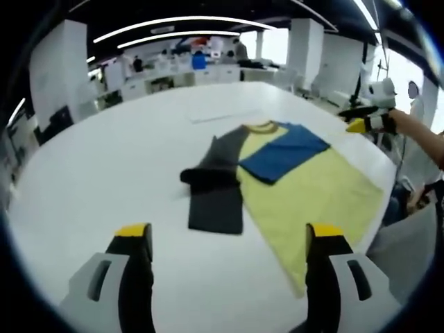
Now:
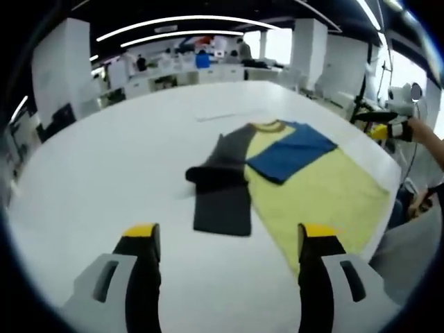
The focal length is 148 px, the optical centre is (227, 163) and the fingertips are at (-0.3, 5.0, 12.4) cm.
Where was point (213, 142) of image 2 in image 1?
[207, 144]
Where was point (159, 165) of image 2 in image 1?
[155, 167]
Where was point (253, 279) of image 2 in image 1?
[245, 276]
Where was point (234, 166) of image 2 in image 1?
[227, 167]
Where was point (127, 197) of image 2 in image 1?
[124, 199]
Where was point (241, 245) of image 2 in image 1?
[233, 244]
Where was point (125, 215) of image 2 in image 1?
[122, 216]
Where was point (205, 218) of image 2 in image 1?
[199, 217]
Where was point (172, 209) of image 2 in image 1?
[168, 210]
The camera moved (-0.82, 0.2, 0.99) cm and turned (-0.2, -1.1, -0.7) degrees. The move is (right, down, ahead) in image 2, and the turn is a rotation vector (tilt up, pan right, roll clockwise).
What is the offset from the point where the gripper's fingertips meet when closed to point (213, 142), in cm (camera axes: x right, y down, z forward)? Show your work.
Same point in image 1: (207, 144)
Lens distortion: small
With the camera's turn undone = (207, 144) rotated by (0.2, 1.1, 0.7) degrees = (210, 143)
Shift in x = 210 - 213 = -3 px, too small to triangulate
Depth ≈ 37.1 cm
Right of the camera = (x - centre x) × depth / focal length = (213 - 227) × 37.1 / 148 = -3.5 cm
Down from the camera = (y - centre y) × depth / focal length = (142 - 163) × 37.1 / 148 = -5.3 cm
Offset = (right, down, depth) - fingertips = (-3.5, -5.3, 37.1) - (-0.3, 5.0, 12.4) = (-3.2, -10.3, 24.7) cm
If I closed now, would that point be between the fingertips? no
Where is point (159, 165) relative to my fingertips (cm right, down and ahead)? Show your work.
Same point in image 1: (155, 167)
Lens distortion: small
With the camera's turn undone = (155, 167) rotated by (0.2, 1.1, 0.7) degrees = (158, 166)
Shift in x = 158 - 159 = -1 px, too small to triangulate
Depth ≈ 30.1 cm
Right of the camera ≈ -15.0 cm
Down from the camera ≈ 0.5 cm
Offset = (right, down, depth) - fingertips = (-15.0, 0.5, 30.1) - (-0.3, 5.0, 12.4) = (-14.7, -4.5, 17.7) cm
If I closed now, would that point be between the fingertips? no
